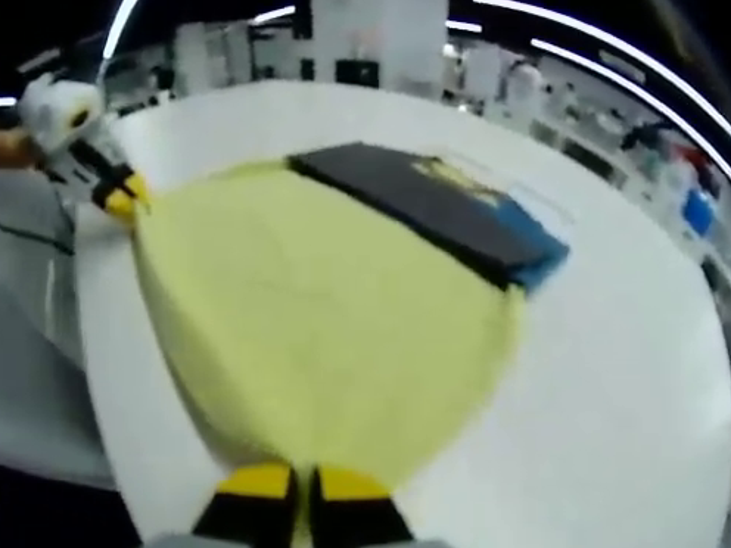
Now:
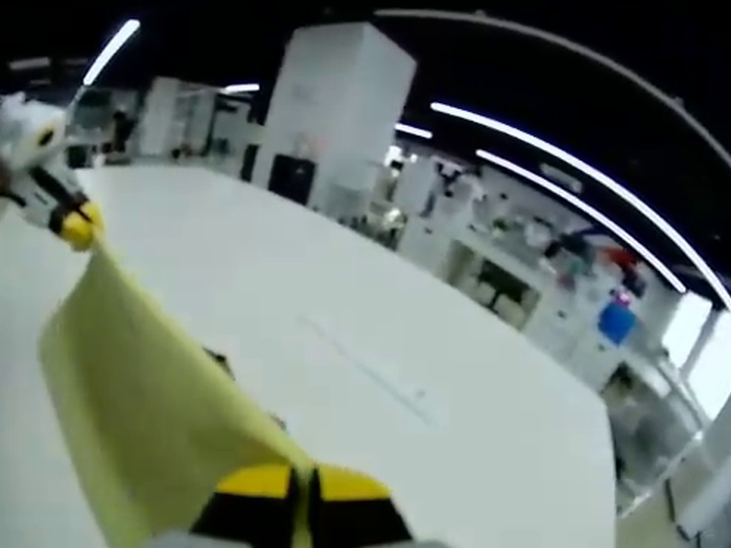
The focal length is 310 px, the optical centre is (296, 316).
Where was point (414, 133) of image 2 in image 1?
[464, 28]
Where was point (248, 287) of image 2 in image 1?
[381, 132]
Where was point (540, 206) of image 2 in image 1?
[607, 97]
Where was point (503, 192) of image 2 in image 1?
[568, 81]
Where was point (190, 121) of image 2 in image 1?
[229, 57]
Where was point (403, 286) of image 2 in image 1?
[509, 140]
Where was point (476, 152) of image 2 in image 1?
[532, 42]
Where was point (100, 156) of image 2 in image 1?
[163, 93]
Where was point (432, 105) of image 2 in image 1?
out of view
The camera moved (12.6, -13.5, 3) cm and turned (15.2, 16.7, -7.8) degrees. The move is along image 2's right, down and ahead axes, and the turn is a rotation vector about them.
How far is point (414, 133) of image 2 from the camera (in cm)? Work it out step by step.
Match in image 1: (464, 28)
Lens distortion: too large to triangulate
Depth by eye ≈ 546.3 cm
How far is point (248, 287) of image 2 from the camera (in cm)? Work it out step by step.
Match in image 1: (381, 132)
Lens distortion: too large to triangulate
Depth by eye ≈ 56.7 cm
